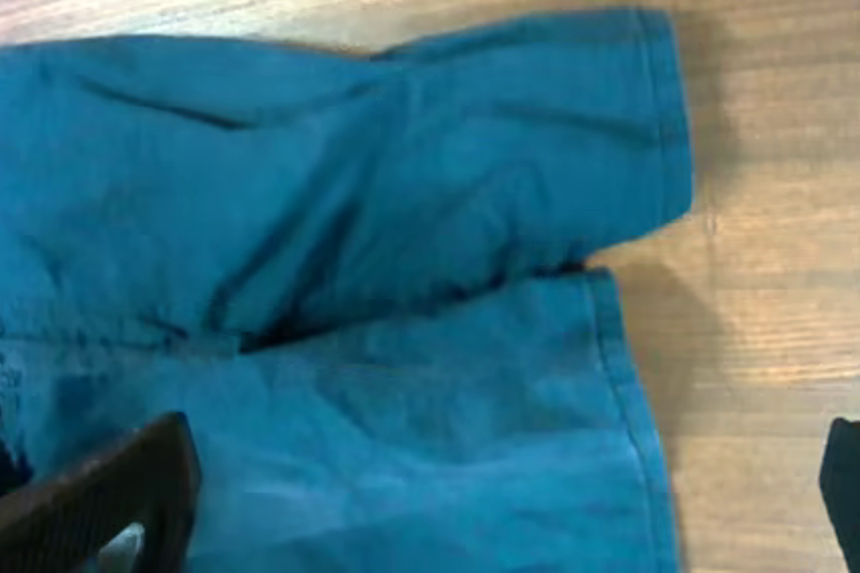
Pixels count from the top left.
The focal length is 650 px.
<question>In which lateral direction, left or right, does the dark navy fabric shorts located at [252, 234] sit relative to the gripper?</question>
<answer>left</answer>
<question>gripper pushed 50 centimetres where it points... still short of the dark navy fabric shorts? Write 1 for yes and 0 for no.</question>
<answer>0</answer>
